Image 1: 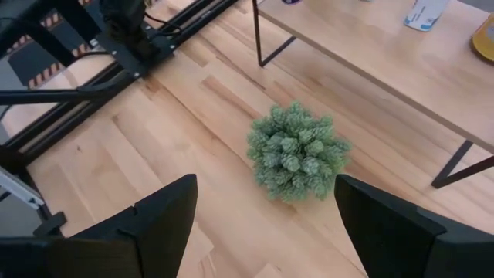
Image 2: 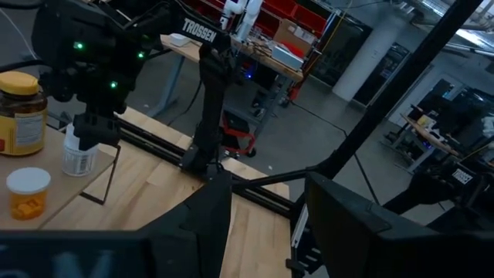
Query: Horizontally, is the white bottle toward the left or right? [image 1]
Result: right
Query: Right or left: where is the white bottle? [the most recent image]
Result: left
